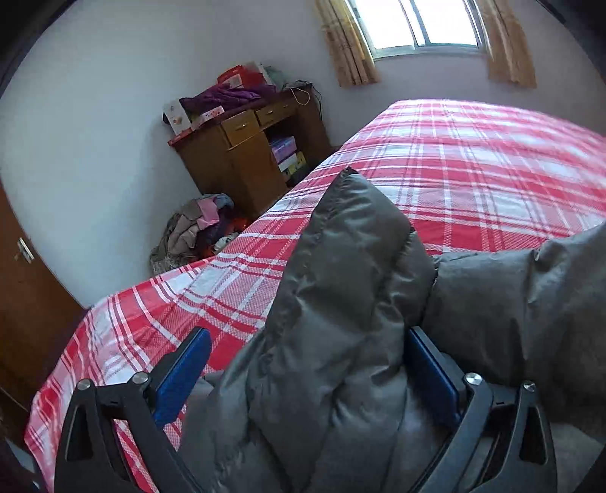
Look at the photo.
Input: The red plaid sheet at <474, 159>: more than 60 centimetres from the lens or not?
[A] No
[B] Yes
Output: A
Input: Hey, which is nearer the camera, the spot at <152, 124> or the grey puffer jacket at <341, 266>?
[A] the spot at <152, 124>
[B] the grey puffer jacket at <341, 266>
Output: B
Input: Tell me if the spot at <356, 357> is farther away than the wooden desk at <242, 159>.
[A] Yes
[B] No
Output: B
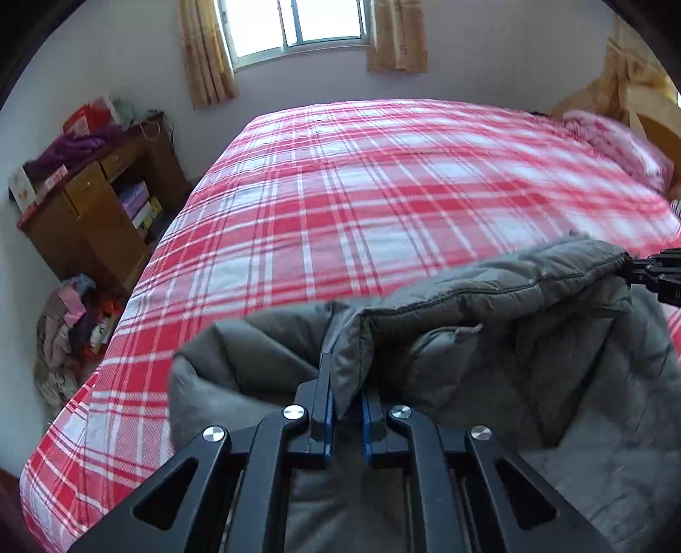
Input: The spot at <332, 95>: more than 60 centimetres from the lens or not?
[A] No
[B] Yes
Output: B
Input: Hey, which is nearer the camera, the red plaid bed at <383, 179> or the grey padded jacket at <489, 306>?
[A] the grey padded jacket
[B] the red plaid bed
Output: A
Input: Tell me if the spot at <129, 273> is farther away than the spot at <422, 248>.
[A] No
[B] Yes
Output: B
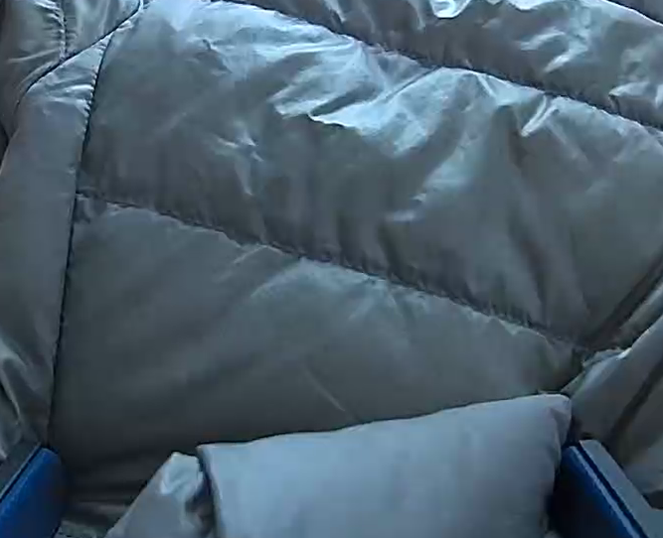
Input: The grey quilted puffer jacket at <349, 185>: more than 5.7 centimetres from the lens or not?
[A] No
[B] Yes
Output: B
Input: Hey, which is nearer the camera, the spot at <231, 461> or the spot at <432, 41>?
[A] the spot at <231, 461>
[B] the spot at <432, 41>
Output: A
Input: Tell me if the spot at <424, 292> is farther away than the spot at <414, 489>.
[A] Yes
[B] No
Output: A
